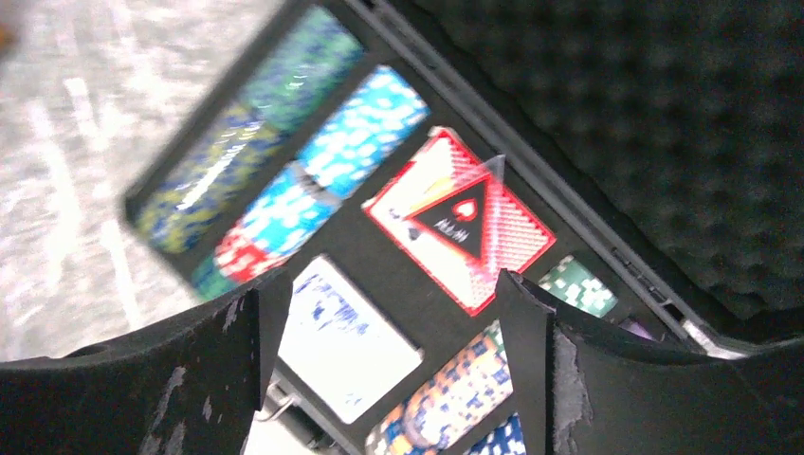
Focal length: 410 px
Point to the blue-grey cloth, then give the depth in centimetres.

no blue-grey cloth visible

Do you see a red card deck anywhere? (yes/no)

yes

